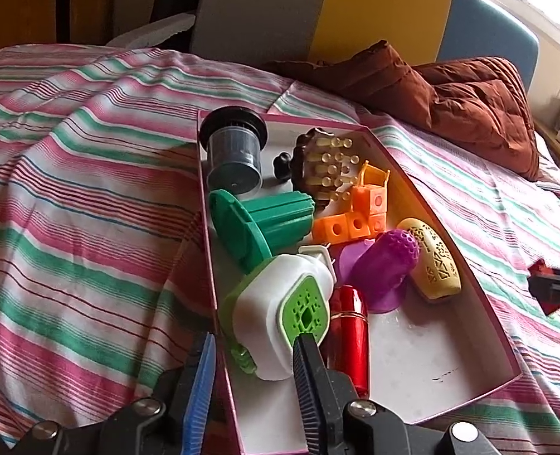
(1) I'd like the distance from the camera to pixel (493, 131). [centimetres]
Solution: 47.8
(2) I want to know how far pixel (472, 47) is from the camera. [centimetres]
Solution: 81.8
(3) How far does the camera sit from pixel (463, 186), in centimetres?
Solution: 39.8
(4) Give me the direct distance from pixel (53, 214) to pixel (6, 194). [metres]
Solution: 0.054
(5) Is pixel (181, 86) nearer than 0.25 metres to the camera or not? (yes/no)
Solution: no
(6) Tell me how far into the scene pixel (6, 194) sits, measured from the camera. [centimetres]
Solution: 21.0
